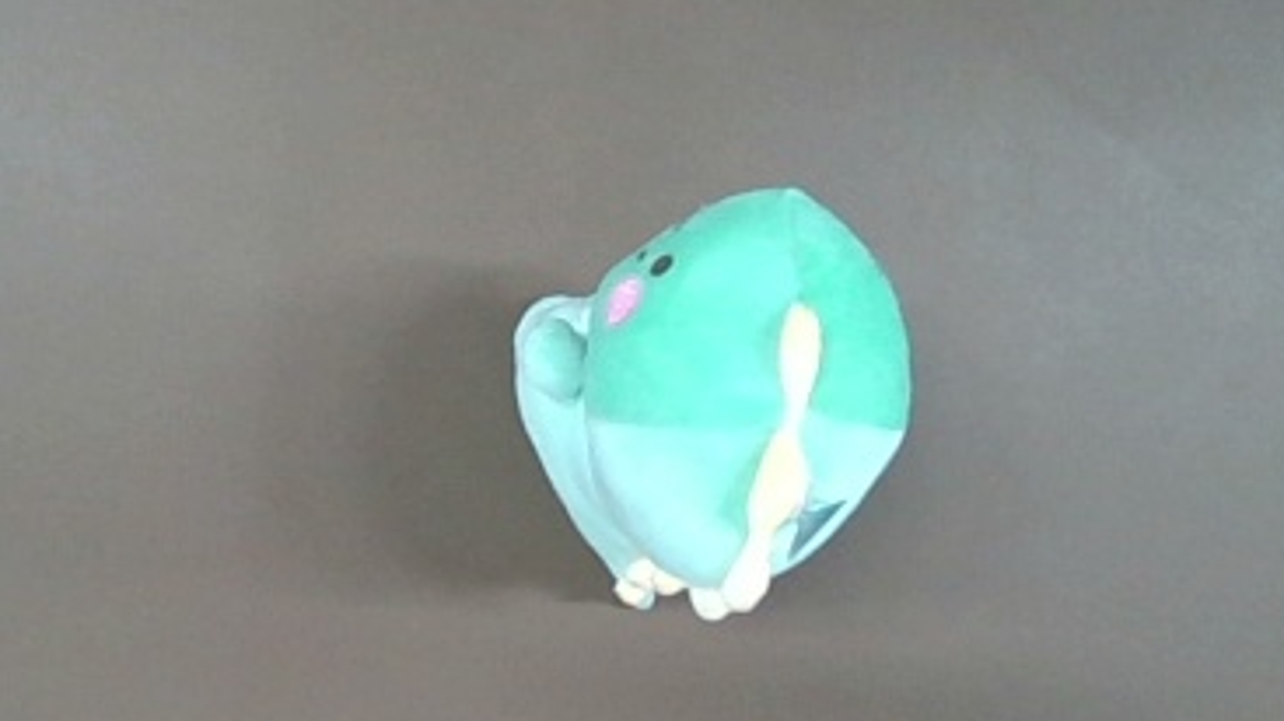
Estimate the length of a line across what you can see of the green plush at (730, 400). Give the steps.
True size: about 10.9 cm
Endpoints: (643, 246), (813, 548)
Apparent size = sqrt((813 - 643)^2 + (548 - 246)^2) = 347 px
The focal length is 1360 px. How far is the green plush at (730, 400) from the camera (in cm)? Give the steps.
Depth = focal length * true size / apparent size = 1360 * 10.9 / 347 = 42.7 cm
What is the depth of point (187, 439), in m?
0.572
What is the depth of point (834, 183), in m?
0.576
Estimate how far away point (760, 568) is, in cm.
42.2
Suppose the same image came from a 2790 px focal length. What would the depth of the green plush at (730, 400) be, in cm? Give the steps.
Depth = focal length * true size / apparent size = 2790 * 10.9 / 347 = 87.6 cm
